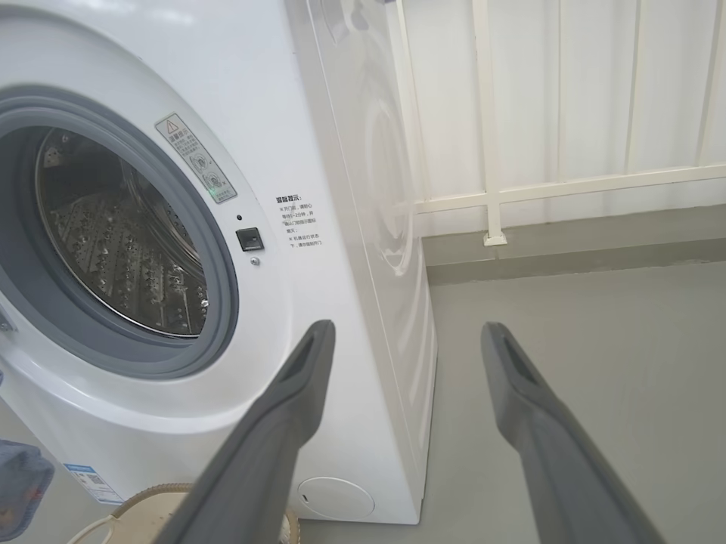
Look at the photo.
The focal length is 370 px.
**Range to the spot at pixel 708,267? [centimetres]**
About 93.6 cm.

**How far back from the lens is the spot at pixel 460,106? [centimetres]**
About 114.6 cm.

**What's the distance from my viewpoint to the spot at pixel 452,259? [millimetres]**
About 1206 mm.

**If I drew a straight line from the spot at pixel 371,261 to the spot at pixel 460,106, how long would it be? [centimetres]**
About 93.5 cm.

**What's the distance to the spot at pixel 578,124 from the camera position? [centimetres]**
About 108.5 cm.

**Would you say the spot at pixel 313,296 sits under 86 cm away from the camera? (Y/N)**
Y.

